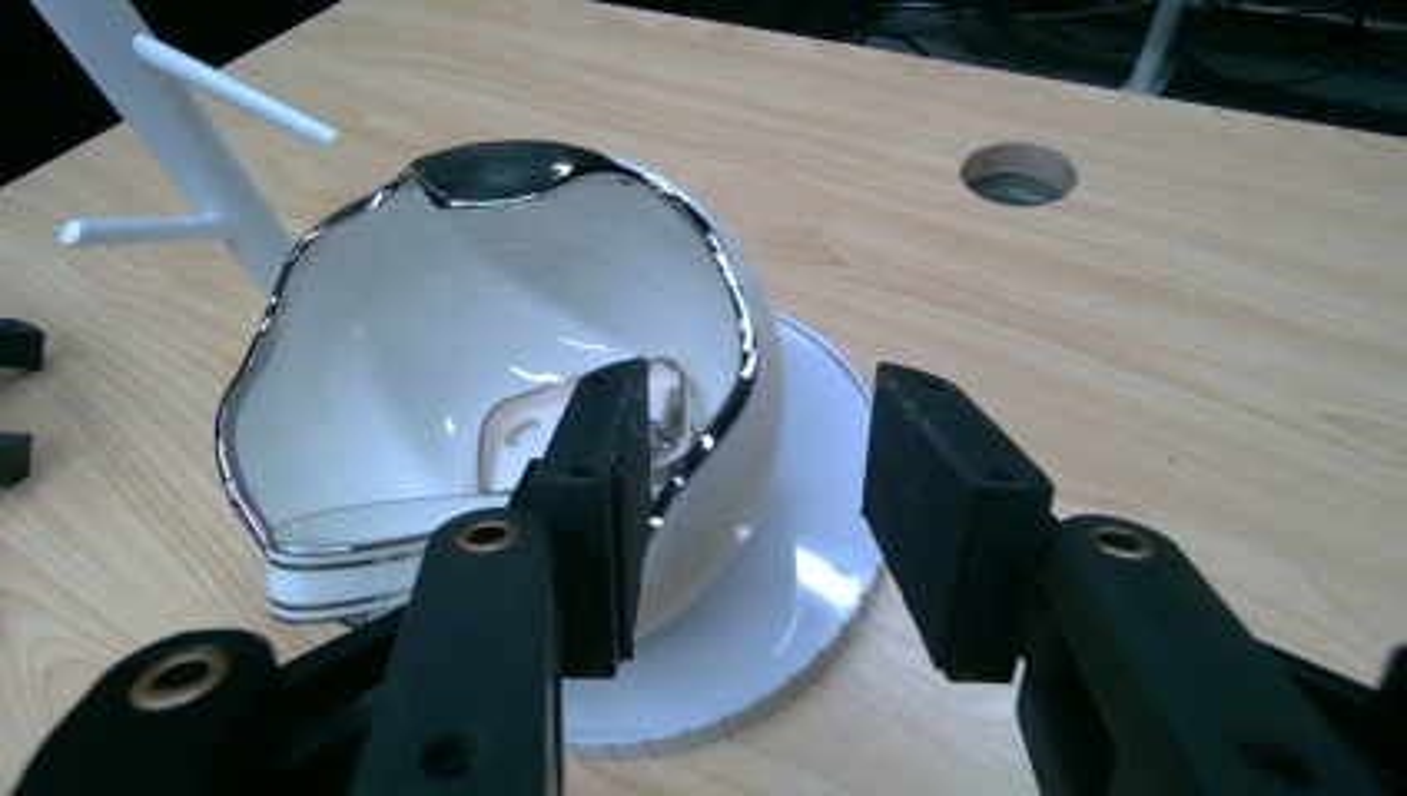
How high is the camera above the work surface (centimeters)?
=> It's 20.8 centimeters up.
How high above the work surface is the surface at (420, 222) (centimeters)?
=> Its height is 9.7 centimeters.
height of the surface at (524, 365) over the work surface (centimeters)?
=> Its height is 4.4 centimeters.
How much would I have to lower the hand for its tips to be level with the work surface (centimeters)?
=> I'd estimate 11.6 centimeters.
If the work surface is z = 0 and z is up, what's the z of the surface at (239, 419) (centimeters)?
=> Its height is 8.7 centimeters.
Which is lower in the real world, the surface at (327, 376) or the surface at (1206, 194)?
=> The surface at (1206, 194) is lower.
